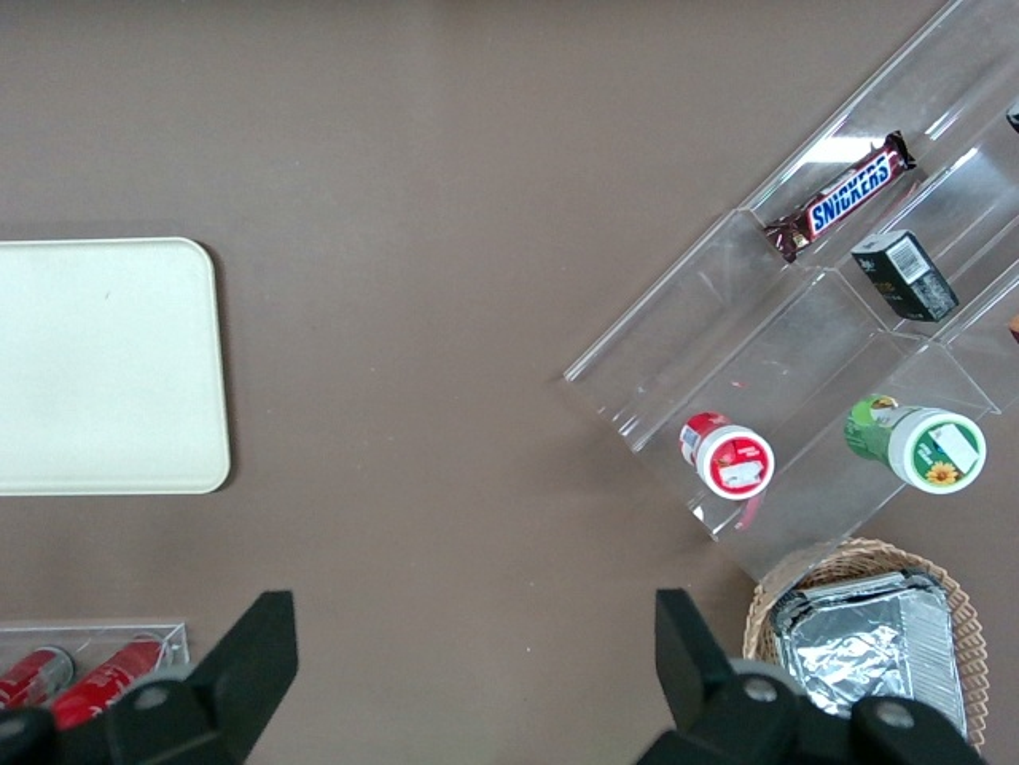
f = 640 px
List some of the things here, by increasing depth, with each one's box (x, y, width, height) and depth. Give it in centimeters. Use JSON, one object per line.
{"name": "red white bottle", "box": [680, 411, 95, 89], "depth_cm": 42.2}
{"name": "small black box", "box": [852, 230, 106, 92], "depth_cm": 46.6}
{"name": "chocolate bar", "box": [764, 132, 152, 131], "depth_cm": 51.9}

